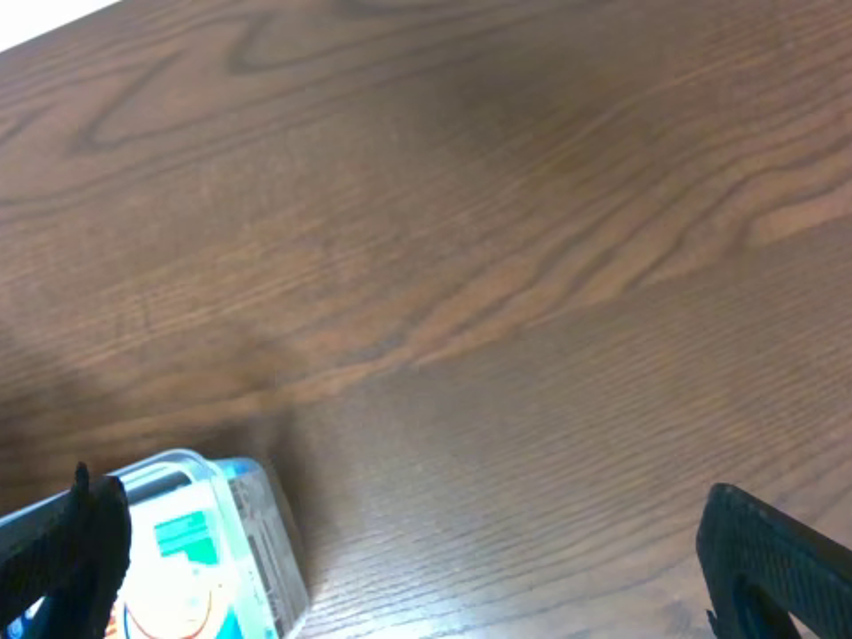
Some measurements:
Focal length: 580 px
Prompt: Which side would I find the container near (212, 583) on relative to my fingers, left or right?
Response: The answer is left.

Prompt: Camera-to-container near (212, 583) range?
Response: Maybe 32.8 cm.

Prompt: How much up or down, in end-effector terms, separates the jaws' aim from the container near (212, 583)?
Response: Shift 20.4 cm down to line up.

